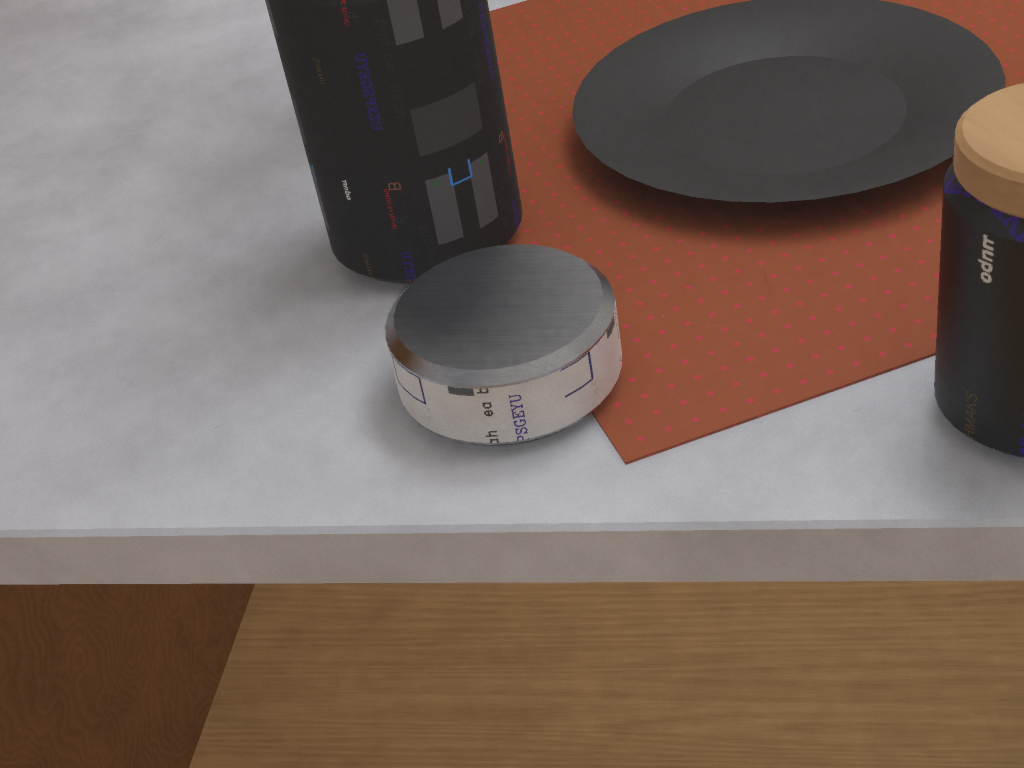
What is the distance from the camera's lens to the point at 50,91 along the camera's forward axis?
81.4 cm

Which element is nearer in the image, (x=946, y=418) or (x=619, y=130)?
(x=946, y=418)

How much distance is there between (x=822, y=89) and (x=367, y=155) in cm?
23.6

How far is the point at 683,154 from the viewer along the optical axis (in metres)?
0.648

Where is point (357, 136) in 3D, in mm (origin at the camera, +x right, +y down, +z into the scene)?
(-60, -96, 559)

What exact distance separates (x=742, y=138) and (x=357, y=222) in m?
0.185

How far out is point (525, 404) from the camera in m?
0.501

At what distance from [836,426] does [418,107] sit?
0.647ft

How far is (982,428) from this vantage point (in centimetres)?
47.1

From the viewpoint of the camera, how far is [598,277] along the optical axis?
0.529 m

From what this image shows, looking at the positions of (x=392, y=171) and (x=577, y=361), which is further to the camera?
(x=392, y=171)

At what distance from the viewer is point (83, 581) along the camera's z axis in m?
0.533

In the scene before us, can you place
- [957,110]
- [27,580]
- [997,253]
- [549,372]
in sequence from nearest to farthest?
[997,253] → [549,372] → [27,580] → [957,110]

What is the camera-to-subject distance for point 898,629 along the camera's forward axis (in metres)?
1.418

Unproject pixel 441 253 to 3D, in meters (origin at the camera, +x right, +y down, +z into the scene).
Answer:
(-0.029, -0.053, 0.592)

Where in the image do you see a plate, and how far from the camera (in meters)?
(784, 98), 0.675 meters

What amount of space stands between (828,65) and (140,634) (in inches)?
34.75

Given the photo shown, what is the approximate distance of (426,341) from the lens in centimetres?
51.4
